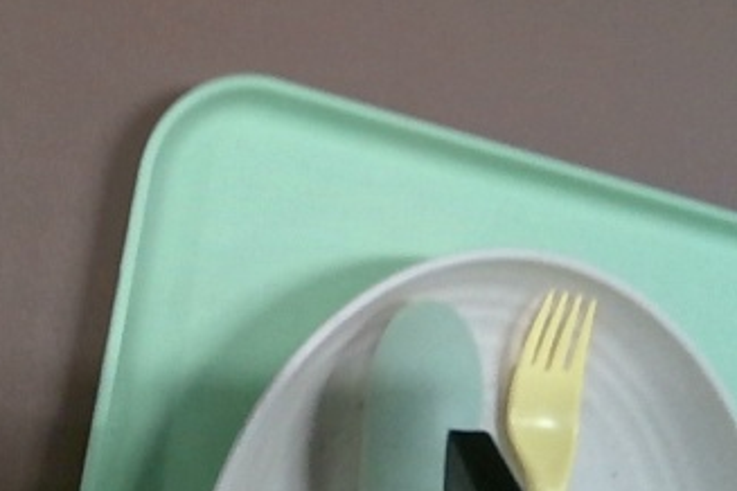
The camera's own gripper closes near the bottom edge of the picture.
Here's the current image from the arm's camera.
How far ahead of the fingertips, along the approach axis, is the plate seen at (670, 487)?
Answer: Roughly 10.6 centimeters.
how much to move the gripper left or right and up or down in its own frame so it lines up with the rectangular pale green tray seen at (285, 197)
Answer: Move the gripper 2.2 centimeters to the right and 4.0 centimeters up.
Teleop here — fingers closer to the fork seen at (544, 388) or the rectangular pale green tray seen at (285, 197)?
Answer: The nearer one: the rectangular pale green tray.
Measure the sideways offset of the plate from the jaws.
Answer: I'd say 14.5 centimeters to the right.
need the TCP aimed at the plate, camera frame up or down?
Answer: Down, as the camera sees it.
